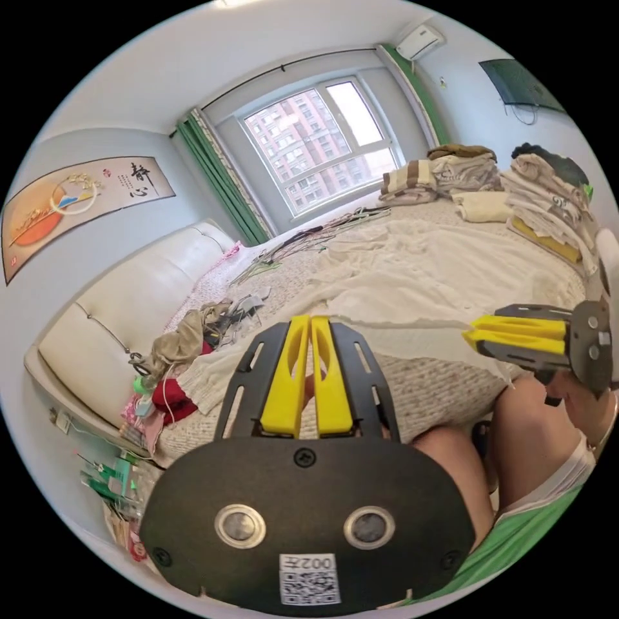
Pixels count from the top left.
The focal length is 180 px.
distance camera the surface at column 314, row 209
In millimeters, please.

2062 mm

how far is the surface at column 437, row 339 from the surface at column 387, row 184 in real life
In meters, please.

0.98 m

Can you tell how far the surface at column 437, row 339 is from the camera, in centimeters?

26 cm

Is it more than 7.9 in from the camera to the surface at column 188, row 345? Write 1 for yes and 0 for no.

1

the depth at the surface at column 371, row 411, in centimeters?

6 cm

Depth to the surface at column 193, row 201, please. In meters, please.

1.52 m

